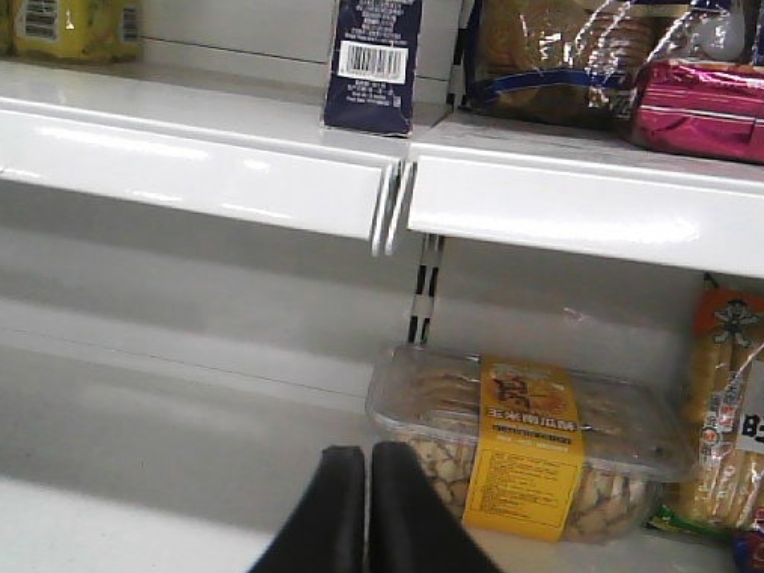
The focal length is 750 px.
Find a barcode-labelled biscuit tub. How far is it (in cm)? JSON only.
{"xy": [427, 391], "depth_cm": 58.8}
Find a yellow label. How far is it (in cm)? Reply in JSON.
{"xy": [531, 457], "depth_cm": 52.2}
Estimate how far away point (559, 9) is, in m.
0.48
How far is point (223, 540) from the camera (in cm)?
52.8
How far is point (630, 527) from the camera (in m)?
0.56
